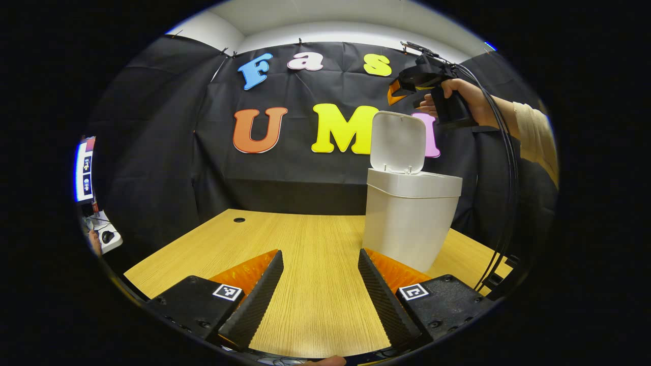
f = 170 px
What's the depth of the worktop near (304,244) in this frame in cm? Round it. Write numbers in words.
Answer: Forty-seven centimetres.
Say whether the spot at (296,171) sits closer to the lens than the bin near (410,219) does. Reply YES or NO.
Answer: NO.
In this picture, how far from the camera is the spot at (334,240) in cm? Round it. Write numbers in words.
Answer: Fifty-one centimetres.
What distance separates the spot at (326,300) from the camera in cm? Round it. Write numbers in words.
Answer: Twenty-four centimetres.
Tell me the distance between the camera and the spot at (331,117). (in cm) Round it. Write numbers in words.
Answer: Seventy-five centimetres.
